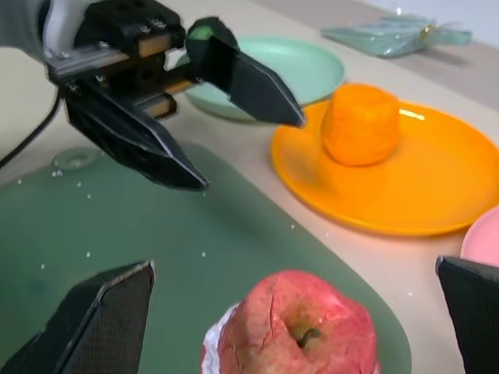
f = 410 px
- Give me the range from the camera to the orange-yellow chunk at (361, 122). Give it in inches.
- about 13.2 in
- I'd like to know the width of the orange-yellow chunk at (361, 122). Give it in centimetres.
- about 6.6 cm
